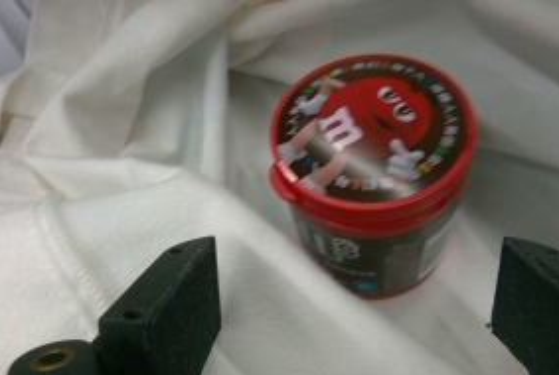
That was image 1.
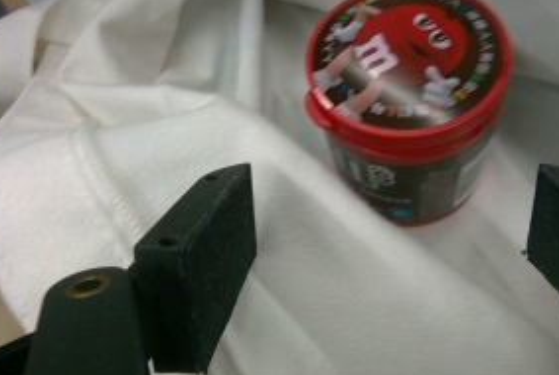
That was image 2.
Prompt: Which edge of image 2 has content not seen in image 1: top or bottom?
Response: bottom

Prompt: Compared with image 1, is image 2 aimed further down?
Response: yes

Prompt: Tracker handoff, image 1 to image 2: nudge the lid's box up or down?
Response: up

